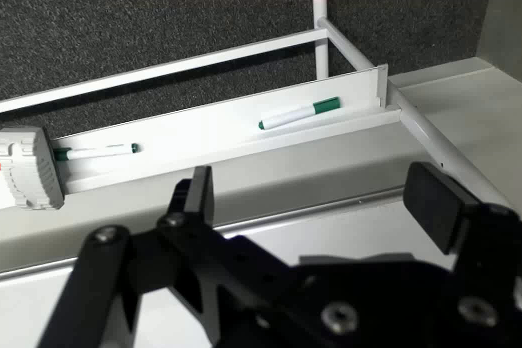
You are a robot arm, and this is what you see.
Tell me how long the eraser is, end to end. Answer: That's around 14.8 cm.
